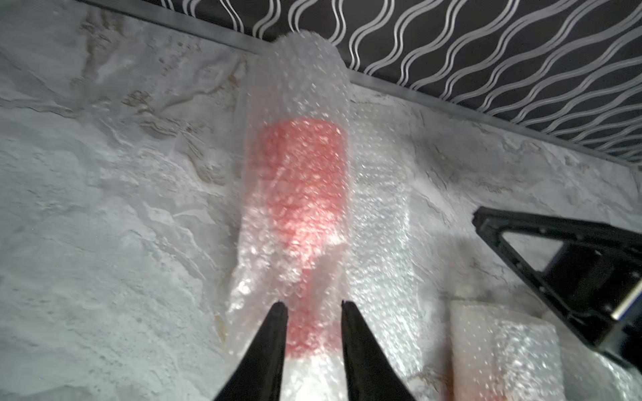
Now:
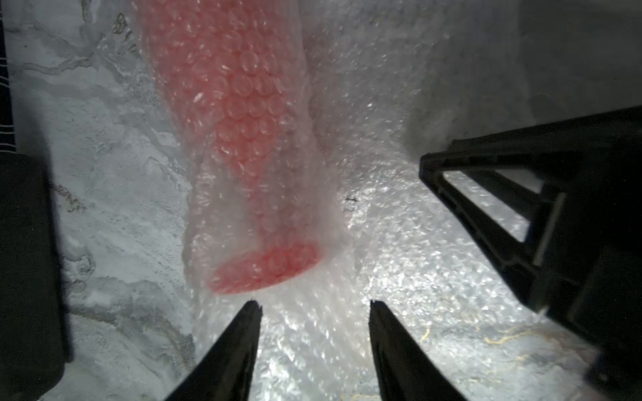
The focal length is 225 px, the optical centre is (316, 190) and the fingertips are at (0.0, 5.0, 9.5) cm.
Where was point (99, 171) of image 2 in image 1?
[33, 234]
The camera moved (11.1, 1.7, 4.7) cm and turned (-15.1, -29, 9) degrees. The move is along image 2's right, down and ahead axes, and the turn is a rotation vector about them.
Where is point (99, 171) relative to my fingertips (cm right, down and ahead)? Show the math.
Match in image 1: (33, 234)
Lens distortion: small
With the camera's turn undone = (33, 234) rotated by (15.1, 29, -9) degrees = (228, 191)
Disparity in x = 228 - 99 = 129 px
Pixels from centre = 228 - 316 = -88 px
Depth = (focal length * move right - pixels from centre * move ahead) / disparity = (225 * 11.1 - (-88) * 4.7) / 129 = (2497.5 - (-413.6)) / 129 = 2911.1 / 129 = 22.6 cm
Right of the camera = (x - centre x) * depth / focal length = (99 - 316) * 22.6 / 225 = -21.8 cm
Down from the camera = (y - centre y) * depth / focal length = (171 - 190) * 22.6 / 225 = -1.9 cm
From the fingertips = (right, down, depth) - fingertips = (-21.8, -1.9, 22.6) - (0.0, 5.0, 9.5) = (-21.8, -6.9, 13.1) cm
Between the fingers? no
